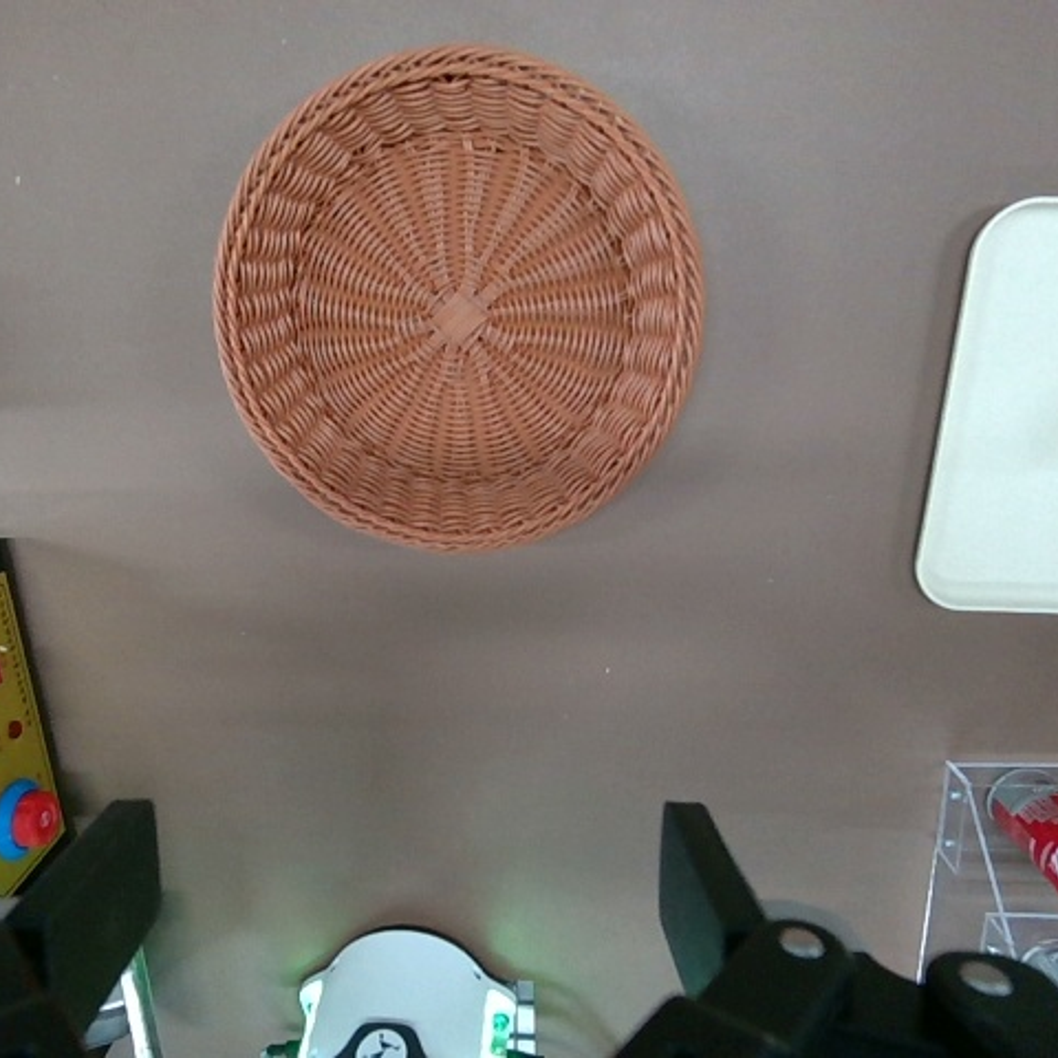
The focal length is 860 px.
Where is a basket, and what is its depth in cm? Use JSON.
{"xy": [461, 287], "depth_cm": 54.4}
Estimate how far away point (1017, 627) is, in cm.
59.8
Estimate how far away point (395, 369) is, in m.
0.562
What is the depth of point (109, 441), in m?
0.608
